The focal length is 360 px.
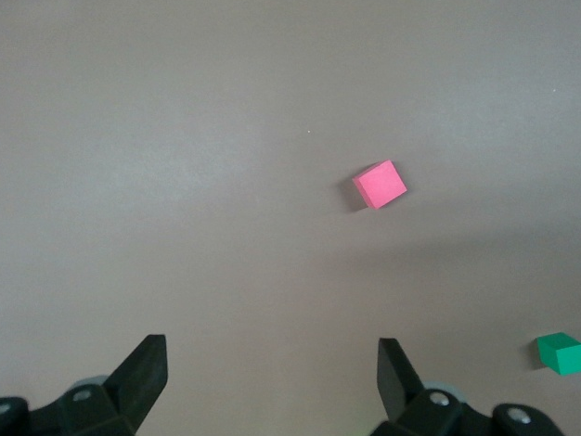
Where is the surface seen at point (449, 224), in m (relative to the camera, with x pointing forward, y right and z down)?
(0.645, 0.288, 0.011)

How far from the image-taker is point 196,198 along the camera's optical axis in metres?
0.646

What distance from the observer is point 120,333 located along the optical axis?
673mm

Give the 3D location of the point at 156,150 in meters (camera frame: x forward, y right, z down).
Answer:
(0.638, -0.237, -0.119)

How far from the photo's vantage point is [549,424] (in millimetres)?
91

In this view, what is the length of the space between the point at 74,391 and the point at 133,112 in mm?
613

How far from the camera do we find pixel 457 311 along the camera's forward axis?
0.661 metres

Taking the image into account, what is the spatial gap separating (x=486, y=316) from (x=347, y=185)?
36.1cm

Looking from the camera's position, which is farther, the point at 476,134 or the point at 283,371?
the point at 283,371

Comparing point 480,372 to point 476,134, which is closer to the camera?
point 476,134

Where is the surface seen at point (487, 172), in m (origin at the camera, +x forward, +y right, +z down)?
(0.635, 0.352, -0.082)

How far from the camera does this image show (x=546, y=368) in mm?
670

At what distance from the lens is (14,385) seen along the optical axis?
686 mm

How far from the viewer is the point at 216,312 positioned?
2.188 feet

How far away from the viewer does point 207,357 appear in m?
0.676

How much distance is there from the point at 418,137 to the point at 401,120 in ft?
0.141

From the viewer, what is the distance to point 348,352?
2.203 ft

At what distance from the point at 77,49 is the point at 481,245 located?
2.600 feet

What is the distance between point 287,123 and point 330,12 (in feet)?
0.659

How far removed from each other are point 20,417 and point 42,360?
0.739 m
